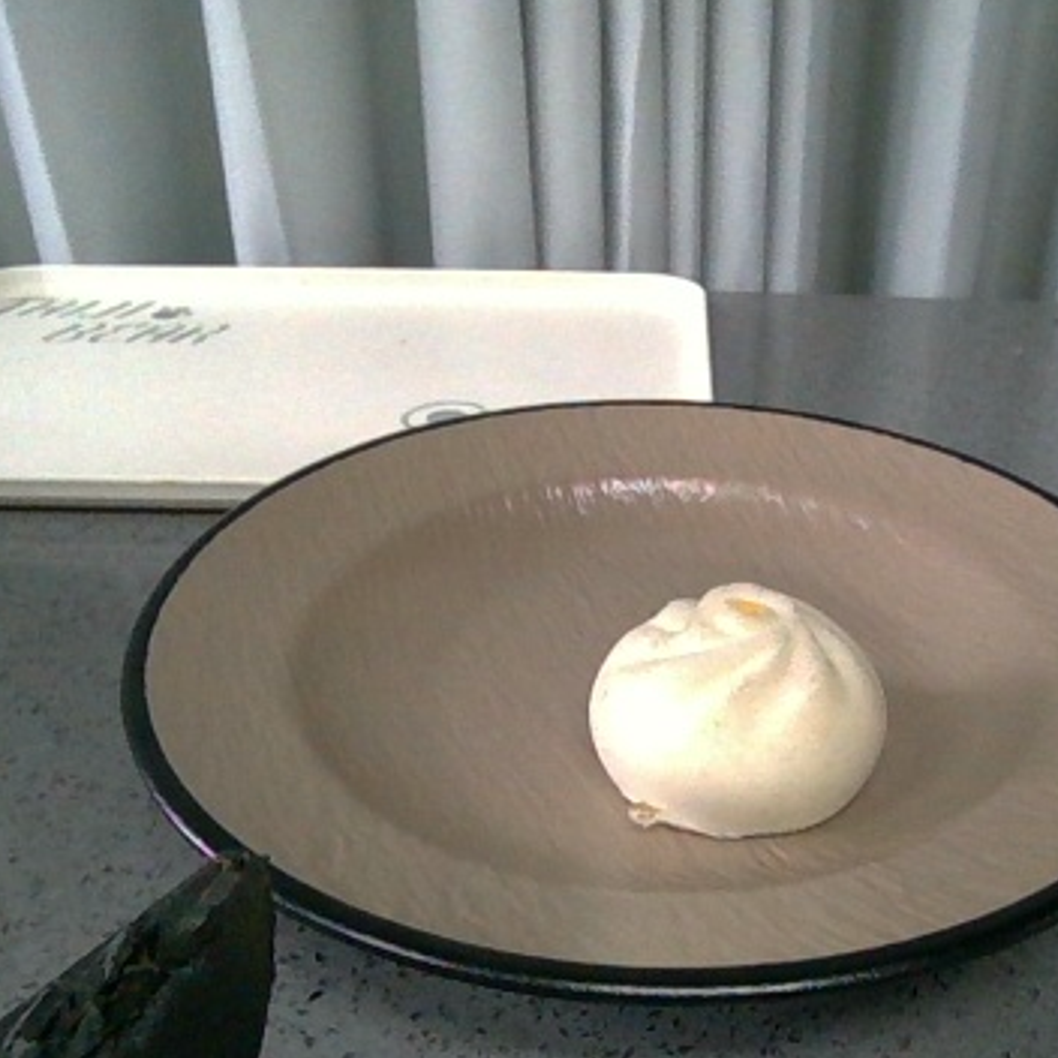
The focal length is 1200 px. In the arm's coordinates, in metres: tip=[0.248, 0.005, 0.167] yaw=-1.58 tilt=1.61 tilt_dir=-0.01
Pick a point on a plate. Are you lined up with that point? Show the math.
Plate: at (365, 665)
Where the gripper would land, going straight down: below the picture
Error right in the picture ≈ -0.075 m
Error up in the picture ≈ 0.163 m
Picture right, in the arm's axes = (cos(yaw), sin(yaw)) = (cos(-1.58), sin(-1.58)) = (-0.009, -1.000)
Picture up, in the arm's axes = (-sin(yaw), cos(yaw)) = (1.000, -0.009)
Move = error right × picture right + error up × picture up = -0.075 × (-0.009, -1.000) + 0.163 × (1.000, -0.009) = (0.164, 0.074) m
New position = tip + move = (0.248, 0.005) + (0.164, 0.074) = (0.412, 0.079) m
Distance to move = √(0.164² + 0.074²) = 0.180 m
Lined up (within 0.02 m)? 0.180 ≥ 0.02, so no
